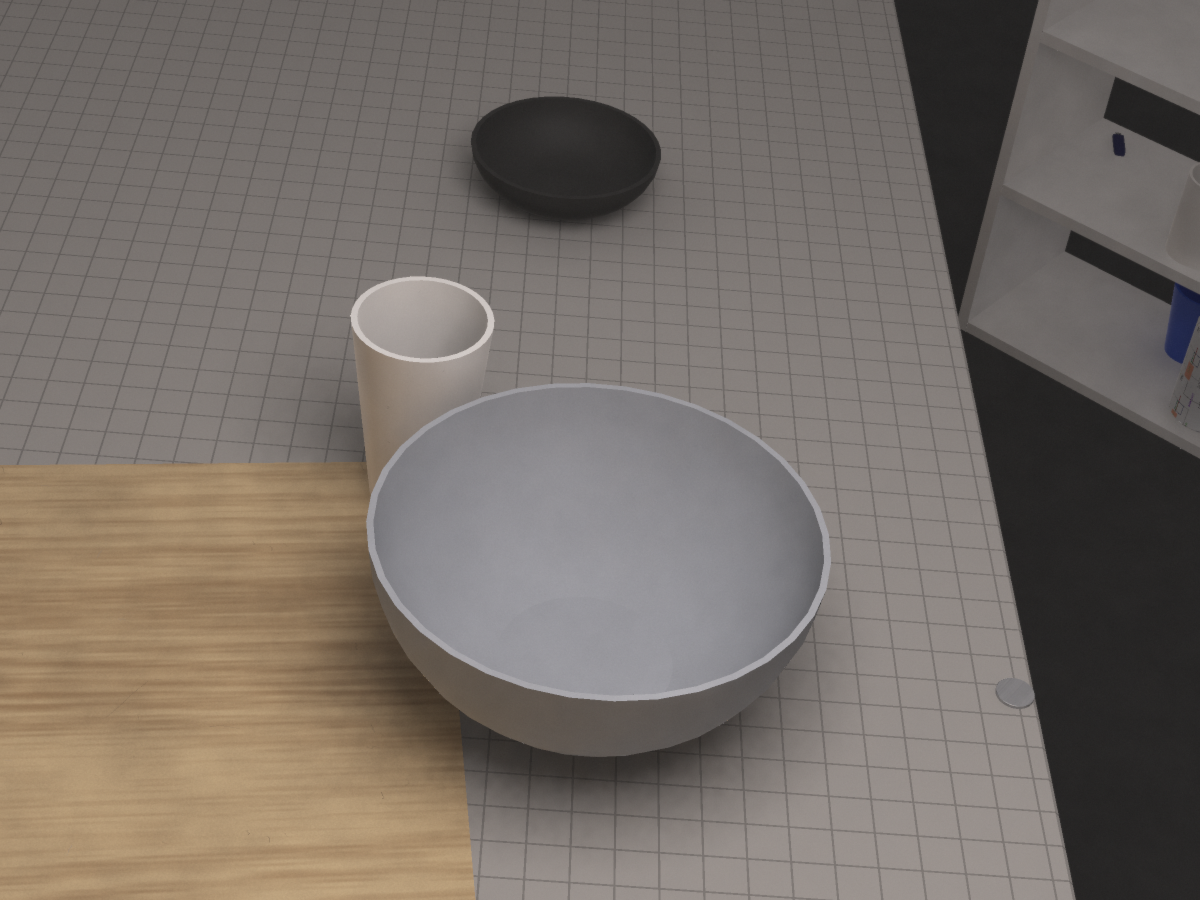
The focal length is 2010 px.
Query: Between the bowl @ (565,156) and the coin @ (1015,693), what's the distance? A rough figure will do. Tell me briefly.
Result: approx 48cm
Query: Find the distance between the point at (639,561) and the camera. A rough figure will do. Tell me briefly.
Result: Maybe 95cm.
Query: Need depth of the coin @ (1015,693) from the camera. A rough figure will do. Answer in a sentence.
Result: The coin @ (1015,693) sits about 93cm away.
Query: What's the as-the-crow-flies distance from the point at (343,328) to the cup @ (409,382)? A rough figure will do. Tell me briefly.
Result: Just about 19cm.
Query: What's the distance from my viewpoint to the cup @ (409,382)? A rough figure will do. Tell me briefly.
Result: Estimated at 92cm.
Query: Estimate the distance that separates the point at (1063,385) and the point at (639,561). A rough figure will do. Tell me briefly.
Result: About 151cm.
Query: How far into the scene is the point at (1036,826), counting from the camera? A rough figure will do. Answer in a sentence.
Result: It's roughly 87cm from the lens.
